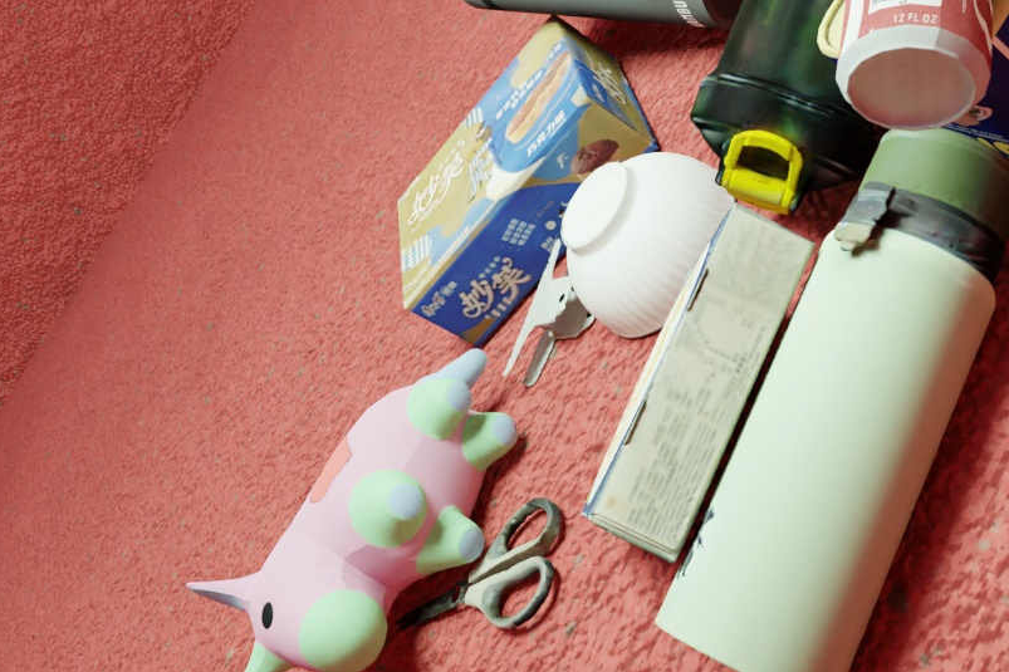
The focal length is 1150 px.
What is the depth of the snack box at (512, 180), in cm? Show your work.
Edges: (618, 63), (407, 308)
Actual size ~ 23.9 cm
Size in pixels = sqrt((618 - 407)**2 + (308 - 63)**2) = 323 px
Depth = focal length * actual size / size in pixels = 1150 * 23.9 / 323 = 85.1 cm
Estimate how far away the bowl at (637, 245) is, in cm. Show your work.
Edges: (692, 157), (597, 321)
Actual size ~ 11.4 cm
Size in pixels = sqrt((692 - 597)**2 + (321 - 157)**2) = 190 px
Depth = focal length * actual size / size in pixels = 1150 * 11.4 / 190 = 69.0 cm
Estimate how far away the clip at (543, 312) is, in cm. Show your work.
Edges: (560, 239), (507, 376)
Actual size ~ 9.5 cm
Size in pixels = sqrt((560 - 507)**2 + (376 - 239)**2) = 147 px
Depth = focal length * actual size / size in pixels = 1150 * 9.5 / 147 = 74.3 cm
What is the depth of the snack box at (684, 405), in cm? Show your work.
Edges: (768, 219), (630, 544)
Actual size ~ 16.2 cm
Size in pixels = sqrt((768 - 630)**2 + (544 - 219)**2) = 353 px
Depth = focal length * actual size / size in pixels = 1150 * 16.2 / 353 = 52.8 cm
